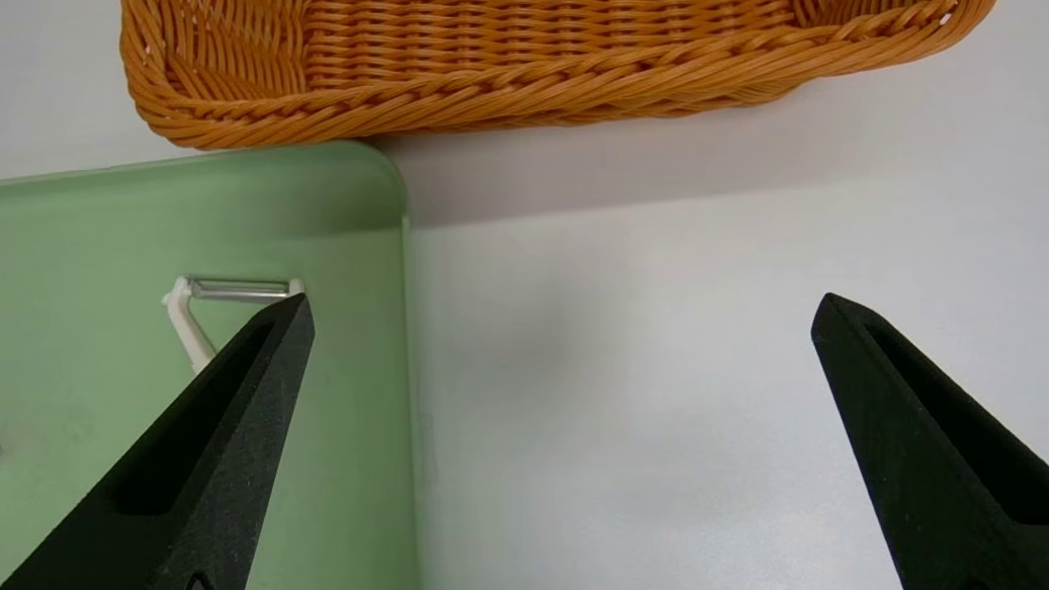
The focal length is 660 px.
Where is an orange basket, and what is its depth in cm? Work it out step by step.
Position in the image: (539, 68)
Opposite edges: (122, 63), (903, 63)
Size in the image = 903 - 122 = 781 px
Physical size ≈ 26.6 cm
Depth = focal length * physical size / size in the image = 660 * 26.6 / 781 = 22.5 cm
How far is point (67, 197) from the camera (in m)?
0.327
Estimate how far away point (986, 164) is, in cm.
28.1
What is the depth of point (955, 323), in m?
0.271
